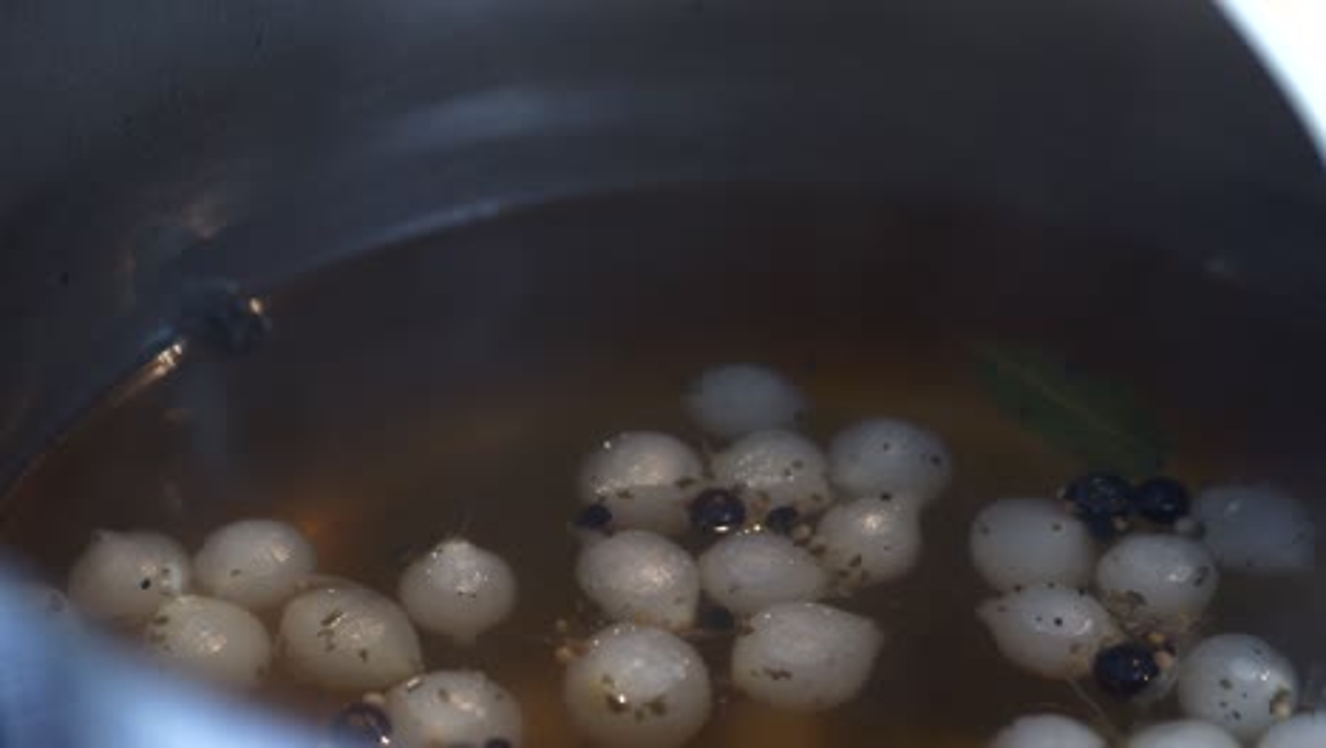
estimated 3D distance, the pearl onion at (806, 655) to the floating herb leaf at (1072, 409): 3 in
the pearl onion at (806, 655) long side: 1 in
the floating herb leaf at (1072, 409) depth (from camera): 20 in
